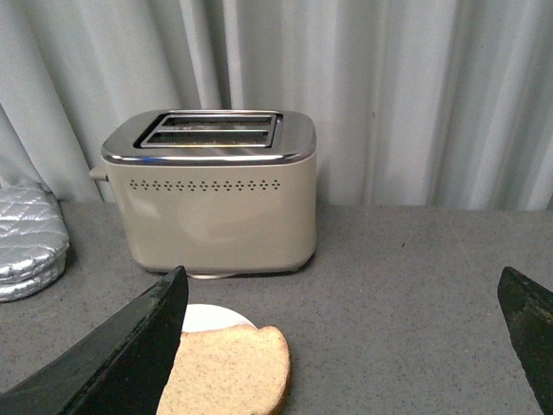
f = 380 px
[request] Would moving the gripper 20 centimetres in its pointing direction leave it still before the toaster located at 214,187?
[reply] Yes
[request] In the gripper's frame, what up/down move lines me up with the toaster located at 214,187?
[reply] Move the gripper 139 millimetres down.
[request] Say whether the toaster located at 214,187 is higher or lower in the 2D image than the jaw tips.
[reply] The toaster located at 214,187 is higher in the 2D image.
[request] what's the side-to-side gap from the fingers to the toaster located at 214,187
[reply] My estimate is 110 millimetres to the left.
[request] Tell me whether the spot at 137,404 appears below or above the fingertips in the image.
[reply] In the image, the spot at 137,404 is below the fingertips.
